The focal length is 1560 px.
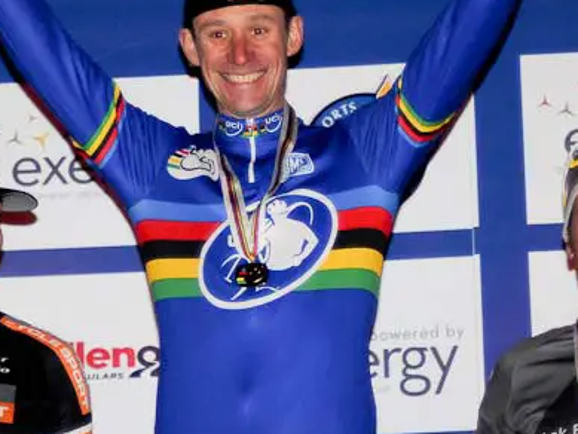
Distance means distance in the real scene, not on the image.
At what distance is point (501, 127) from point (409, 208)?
12.3 inches

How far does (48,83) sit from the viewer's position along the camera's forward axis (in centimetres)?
322

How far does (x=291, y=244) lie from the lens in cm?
306

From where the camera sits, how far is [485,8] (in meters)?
3.07

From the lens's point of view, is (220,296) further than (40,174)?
No

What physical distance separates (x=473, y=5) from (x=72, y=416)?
1.14 metres

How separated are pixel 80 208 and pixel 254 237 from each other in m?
1.02

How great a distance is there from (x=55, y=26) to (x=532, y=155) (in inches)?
52.2

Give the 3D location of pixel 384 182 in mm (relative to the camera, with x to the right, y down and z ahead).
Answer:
(192, -71, 3160)

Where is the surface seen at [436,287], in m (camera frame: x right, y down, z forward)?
(0.37, 0.18, 3.90)

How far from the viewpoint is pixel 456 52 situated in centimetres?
310

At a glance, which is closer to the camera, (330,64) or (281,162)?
(281,162)

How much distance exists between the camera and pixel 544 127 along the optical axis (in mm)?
3941

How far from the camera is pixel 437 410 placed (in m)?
3.87

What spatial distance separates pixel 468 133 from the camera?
395cm

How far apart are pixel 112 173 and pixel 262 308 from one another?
0.48 m

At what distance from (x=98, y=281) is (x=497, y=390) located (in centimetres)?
117

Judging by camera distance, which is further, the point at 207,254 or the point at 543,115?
the point at 543,115

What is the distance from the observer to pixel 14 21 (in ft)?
10.5

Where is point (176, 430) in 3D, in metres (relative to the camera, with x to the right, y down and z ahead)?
(-0.21, 0.41, 2.96)

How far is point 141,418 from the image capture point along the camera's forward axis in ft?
12.8
